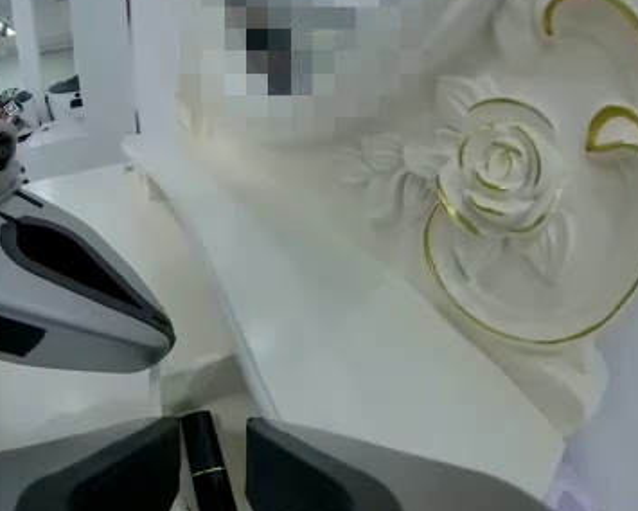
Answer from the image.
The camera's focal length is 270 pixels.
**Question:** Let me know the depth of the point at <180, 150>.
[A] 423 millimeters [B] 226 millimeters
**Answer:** A

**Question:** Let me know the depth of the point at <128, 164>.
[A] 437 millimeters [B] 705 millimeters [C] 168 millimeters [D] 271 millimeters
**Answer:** A

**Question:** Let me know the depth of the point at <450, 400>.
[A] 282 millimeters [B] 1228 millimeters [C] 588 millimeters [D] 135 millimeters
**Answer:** D

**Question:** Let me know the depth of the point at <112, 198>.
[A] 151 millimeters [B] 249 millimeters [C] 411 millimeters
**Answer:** C

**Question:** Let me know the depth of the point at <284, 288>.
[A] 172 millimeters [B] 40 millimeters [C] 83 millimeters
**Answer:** A

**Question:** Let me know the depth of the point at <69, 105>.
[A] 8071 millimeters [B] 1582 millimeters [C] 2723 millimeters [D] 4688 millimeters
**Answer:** B

